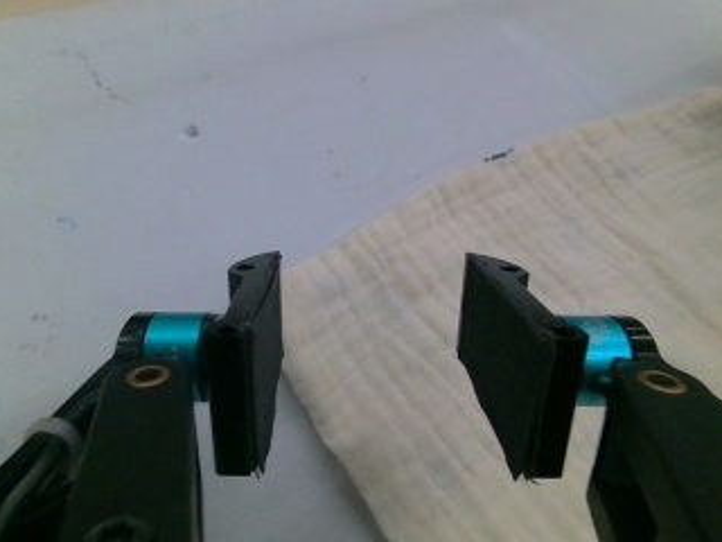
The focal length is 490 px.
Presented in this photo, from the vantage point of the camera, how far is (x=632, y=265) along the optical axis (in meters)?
0.198

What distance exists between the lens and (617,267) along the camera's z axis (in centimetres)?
19.5

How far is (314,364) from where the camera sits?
147 millimetres

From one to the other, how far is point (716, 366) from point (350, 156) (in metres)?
0.152

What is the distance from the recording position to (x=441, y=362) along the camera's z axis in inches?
6.18

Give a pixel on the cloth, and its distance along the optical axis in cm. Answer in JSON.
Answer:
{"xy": [386, 339], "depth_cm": 15.7}

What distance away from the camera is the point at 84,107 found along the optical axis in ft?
0.592

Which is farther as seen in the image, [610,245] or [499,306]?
[610,245]

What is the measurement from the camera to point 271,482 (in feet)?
0.418

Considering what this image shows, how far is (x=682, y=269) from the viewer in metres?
0.202

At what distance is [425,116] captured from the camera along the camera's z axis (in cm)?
22.0

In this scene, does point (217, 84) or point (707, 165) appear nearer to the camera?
point (217, 84)

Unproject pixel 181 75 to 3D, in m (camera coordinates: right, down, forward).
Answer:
(-0.076, -0.082, 0.201)

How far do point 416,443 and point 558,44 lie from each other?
0.783 ft

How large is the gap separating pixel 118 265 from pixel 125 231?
0.52 inches

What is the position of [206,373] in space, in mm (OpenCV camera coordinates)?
(-25, 16, 76)

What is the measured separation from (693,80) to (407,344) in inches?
9.82

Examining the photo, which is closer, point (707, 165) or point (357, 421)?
point (357, 421)
